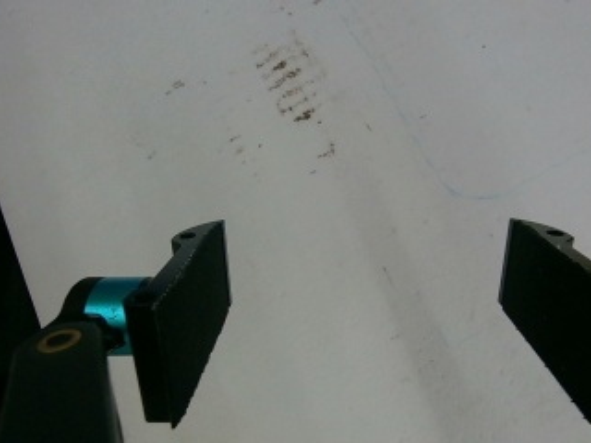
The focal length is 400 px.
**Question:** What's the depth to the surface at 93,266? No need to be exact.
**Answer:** About 12 in.

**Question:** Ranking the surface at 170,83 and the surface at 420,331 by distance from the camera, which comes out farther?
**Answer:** The surface at 170,83.

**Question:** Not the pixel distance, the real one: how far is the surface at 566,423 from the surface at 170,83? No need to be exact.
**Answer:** About 14 in.

